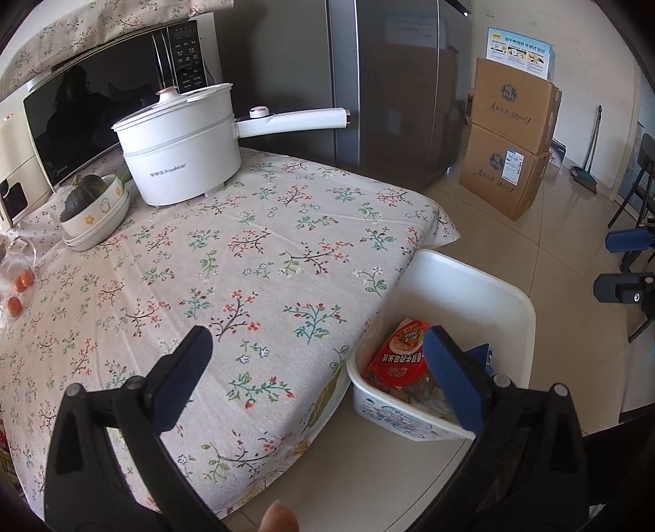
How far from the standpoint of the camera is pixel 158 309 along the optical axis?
0.237m

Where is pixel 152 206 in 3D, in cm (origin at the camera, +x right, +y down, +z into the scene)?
(-30.9, -9.6, 39.6)

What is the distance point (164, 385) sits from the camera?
0.211ft

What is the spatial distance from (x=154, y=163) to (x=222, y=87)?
6.30 inches

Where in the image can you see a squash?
(80, 198)

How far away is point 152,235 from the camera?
1.102 ft

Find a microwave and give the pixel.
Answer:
(82, 106)

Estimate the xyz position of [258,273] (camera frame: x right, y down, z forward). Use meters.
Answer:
(-0.063, 0.017, 0.269)

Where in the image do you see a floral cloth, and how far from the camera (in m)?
(229, 262), 0.283 m

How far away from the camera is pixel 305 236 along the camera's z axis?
12.03 inches

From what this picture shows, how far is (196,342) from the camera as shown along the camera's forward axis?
9.2 cm

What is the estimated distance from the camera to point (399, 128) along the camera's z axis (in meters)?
0.561

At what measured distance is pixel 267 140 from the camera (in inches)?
28.40

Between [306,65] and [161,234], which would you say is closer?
[161,234]

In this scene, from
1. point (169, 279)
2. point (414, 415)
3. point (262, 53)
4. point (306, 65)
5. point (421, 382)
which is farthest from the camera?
point (262, 53)

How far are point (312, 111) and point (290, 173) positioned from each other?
0.124 m

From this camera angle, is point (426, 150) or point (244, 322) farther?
point (426, 150)

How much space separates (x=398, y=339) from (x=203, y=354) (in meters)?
0.378

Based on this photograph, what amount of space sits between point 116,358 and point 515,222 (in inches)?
47.98

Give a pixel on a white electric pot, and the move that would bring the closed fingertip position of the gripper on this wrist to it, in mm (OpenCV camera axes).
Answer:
[180,151], offset (-208, -196, 188)

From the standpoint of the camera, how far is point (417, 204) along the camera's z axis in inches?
13.43
